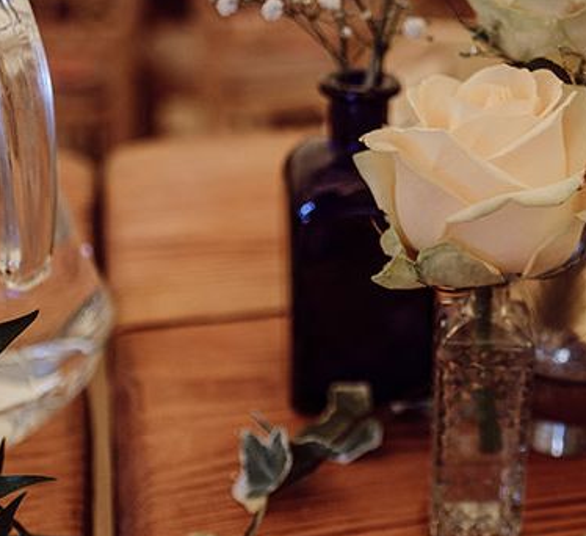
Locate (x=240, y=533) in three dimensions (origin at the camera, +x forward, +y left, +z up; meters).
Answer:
(0.48, 0.02, -0.12)

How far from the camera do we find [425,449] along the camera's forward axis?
54 centimetres

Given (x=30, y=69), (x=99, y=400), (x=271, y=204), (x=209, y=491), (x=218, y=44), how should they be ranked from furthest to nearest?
(x=218, y=44), (x=271, y=204), (x=99, y=400), (x=209, y=491), (x=30, y=69)

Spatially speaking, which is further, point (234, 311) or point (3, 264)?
point (234, 311)

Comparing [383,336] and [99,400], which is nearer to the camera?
[383,336]

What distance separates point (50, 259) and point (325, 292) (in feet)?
0.48

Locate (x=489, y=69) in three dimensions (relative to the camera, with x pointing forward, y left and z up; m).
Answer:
(0.39, -0.08, 0.08)

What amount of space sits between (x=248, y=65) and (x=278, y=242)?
3.66ft

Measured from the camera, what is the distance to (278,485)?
1.60ft

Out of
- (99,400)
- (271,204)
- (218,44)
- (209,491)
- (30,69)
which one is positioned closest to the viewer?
(30,69)

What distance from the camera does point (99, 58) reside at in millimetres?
1790

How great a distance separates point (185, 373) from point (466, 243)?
0.28m

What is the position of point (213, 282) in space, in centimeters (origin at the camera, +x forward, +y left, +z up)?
(72, 6, -1)

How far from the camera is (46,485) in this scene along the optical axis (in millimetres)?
517

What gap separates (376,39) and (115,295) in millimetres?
307

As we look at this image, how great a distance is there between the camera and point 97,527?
57cm

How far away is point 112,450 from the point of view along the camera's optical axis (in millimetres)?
584

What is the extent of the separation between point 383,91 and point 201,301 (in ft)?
0.85

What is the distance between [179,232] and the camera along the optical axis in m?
0.79

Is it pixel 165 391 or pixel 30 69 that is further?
pixel 165 391

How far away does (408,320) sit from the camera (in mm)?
548

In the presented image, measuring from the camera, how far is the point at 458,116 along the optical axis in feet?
1.23

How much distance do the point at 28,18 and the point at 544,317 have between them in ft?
0.92
